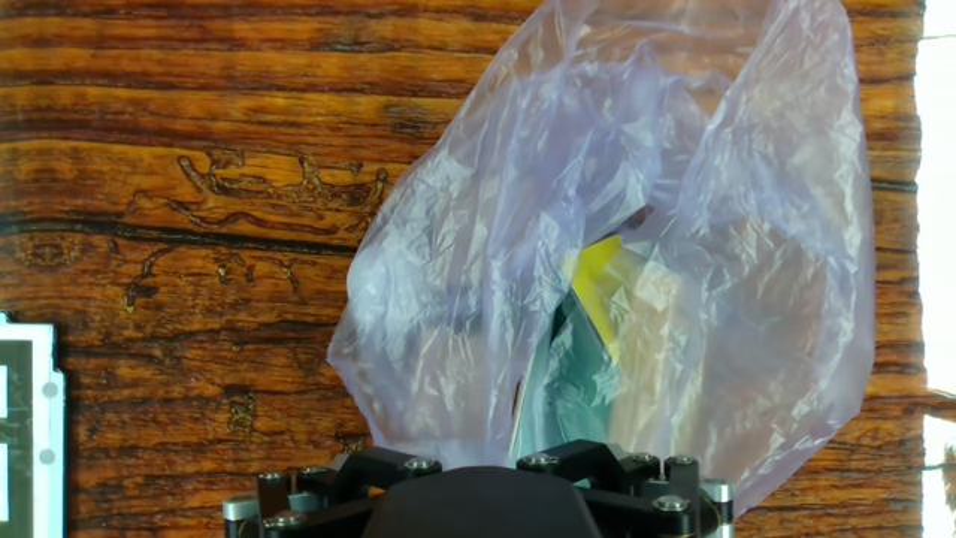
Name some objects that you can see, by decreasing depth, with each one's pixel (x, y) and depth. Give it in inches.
1. green packet: [569, 389], 13.8 in
2. clear plastic bag: [722, 142], 13.7 in
3. yellow object: [595, 259], 13.1 in

